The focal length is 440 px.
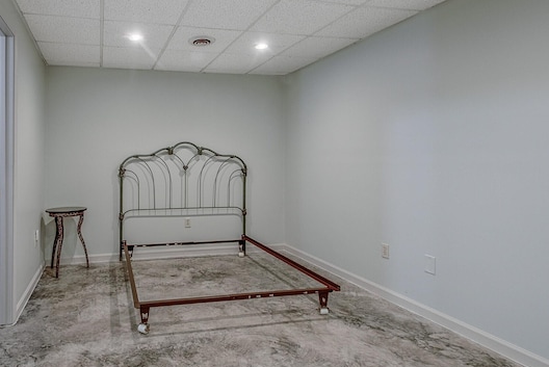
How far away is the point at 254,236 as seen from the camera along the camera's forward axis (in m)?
5.56

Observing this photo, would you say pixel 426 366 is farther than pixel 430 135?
No

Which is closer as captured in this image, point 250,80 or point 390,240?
point 390,240

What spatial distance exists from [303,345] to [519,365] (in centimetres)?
122

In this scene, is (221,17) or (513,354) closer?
(513,354)

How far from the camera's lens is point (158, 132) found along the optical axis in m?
5.15

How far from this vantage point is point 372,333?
290 centimetres

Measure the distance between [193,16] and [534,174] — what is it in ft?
8.06

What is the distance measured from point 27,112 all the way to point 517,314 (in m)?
3.79

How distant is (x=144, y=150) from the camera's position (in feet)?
16.7

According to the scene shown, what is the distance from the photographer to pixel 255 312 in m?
3.29

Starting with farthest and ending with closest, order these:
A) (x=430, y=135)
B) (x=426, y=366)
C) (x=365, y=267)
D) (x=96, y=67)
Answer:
(x=96, y=67) > (x=365, y=267) > (x=430, y=135) > (x=426, y=366)

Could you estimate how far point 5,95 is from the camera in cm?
289

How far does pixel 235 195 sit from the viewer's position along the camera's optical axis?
18.0ft

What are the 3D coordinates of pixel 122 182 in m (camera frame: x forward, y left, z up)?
(4.99, 1.76, 0.01)

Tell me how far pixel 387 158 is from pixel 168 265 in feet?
8.72

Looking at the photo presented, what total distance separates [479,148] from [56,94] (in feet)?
14.0

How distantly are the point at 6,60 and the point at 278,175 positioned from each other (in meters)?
3.38

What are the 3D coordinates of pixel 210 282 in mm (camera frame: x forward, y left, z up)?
(4112, 608, -938)

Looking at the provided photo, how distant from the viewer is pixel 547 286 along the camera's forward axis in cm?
235

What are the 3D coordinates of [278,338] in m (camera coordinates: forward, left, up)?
(2.80, -0.02, -1.00)

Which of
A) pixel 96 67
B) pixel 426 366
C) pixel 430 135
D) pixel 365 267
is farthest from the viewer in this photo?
pixel 96 67

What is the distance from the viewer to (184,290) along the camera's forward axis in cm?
383
